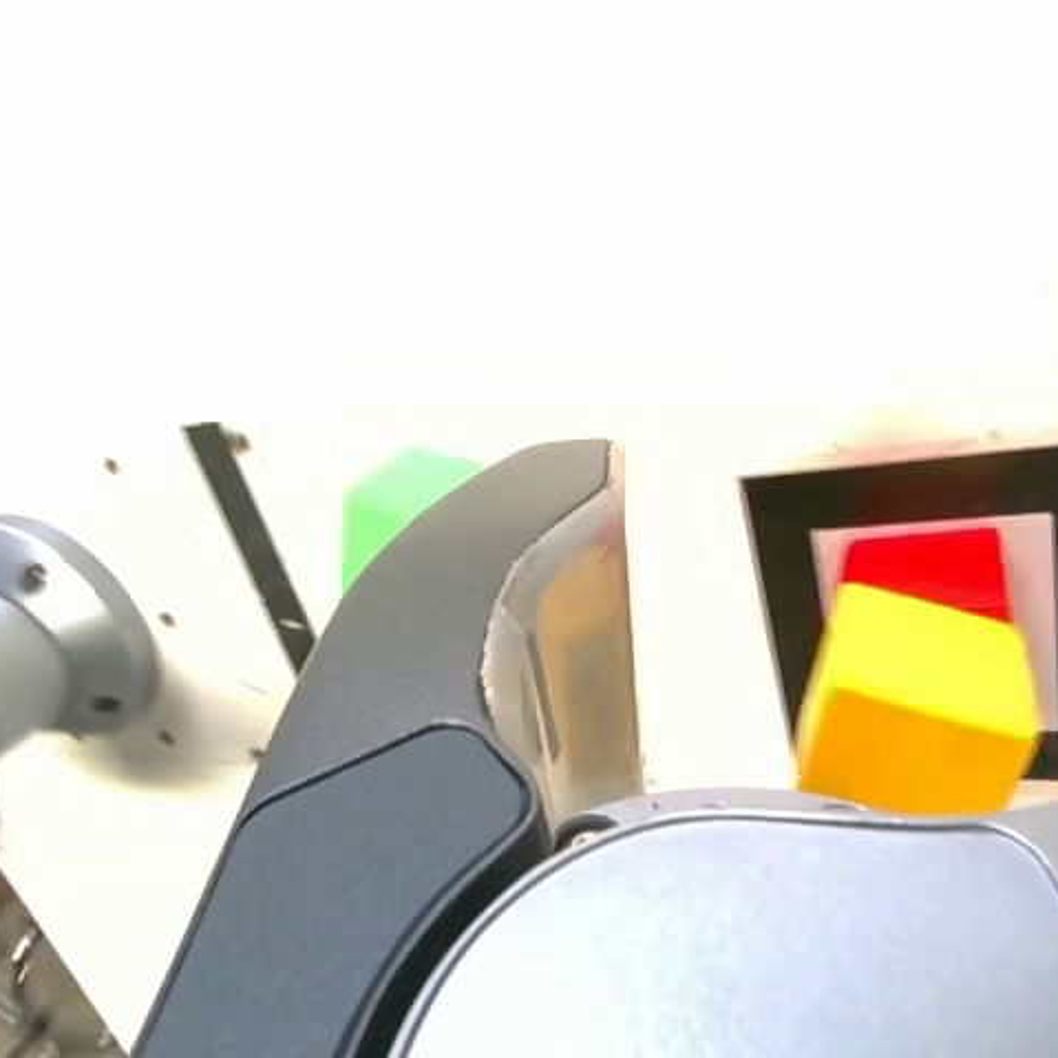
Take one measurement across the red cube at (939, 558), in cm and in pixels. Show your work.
Real size ≈ 4.2 cm
Edge pixels: (849, 539), (1005, 573)
Size in pixels = √((1005 − 849)² + (573 − 539)²) = 160 px
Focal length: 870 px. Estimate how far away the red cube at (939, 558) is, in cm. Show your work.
Depth = focal length × real size / size in pixels = 870 × 4.2 / 160 = 22.8 cm
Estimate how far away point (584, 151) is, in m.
0.215
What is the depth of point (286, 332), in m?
0.266
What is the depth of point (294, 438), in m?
0.283
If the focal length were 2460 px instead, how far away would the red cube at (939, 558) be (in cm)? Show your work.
Depth = focal length × real size / size in pixels = 2460 × 4.2 / 160 = 64.6 cm
